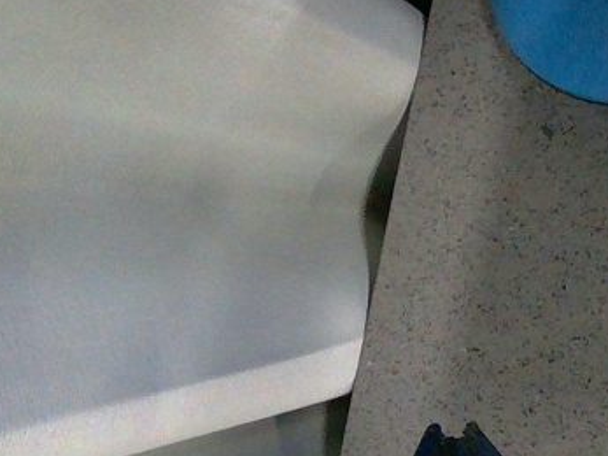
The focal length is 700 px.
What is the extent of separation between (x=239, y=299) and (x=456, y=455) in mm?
227

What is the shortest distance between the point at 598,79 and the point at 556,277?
8.8 centimetres

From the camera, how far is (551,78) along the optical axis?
0.308 meters

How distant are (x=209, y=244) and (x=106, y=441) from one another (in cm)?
10.2

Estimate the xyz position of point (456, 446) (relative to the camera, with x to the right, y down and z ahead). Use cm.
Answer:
(2.0, 2.9, 8.9)

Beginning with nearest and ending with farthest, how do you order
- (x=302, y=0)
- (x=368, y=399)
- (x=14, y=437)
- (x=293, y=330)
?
(x=14, y=437), (x=302, y=0), (x=293, y=330), (x=368, y=399)

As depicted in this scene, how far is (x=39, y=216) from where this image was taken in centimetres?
25.7

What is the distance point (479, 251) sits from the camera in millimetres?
335

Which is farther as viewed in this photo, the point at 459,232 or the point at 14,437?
the point at 459,232

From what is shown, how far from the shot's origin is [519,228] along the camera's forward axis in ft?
1.060

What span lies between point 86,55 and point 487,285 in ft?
0.656

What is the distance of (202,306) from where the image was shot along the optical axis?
29.0cm

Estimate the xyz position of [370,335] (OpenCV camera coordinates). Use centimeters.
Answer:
(3.6, 5.8, 37.2)

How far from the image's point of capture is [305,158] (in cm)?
38.4

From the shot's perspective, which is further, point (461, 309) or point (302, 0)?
point (461, 309)

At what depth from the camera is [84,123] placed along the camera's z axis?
0.268 meters

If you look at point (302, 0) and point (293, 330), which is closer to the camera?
point (302, 0)

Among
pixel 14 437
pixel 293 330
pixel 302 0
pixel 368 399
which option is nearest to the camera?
pixel 14 437

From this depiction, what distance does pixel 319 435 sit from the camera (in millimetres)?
400

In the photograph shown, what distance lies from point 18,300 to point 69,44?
82 mm

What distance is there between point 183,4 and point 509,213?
172 millimetres

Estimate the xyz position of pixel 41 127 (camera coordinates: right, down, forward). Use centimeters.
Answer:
(-8.9, -3.4, 25.6)

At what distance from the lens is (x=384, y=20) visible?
334 millimetres
